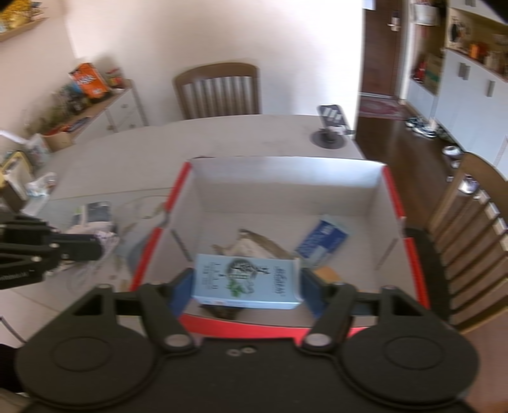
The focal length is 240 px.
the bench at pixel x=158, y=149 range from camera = 570 mm
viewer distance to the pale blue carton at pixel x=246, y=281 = 128 mm
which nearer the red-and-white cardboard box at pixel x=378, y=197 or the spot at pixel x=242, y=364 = the spot at pixel x=242, y=364
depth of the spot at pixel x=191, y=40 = 947 mm
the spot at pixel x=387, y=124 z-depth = 2003 mm
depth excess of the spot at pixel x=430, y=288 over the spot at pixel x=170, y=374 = 493 mm
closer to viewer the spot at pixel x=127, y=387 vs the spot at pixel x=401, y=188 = the spot at pixel x=127, y=387
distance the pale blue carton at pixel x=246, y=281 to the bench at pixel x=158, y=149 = 542 mm
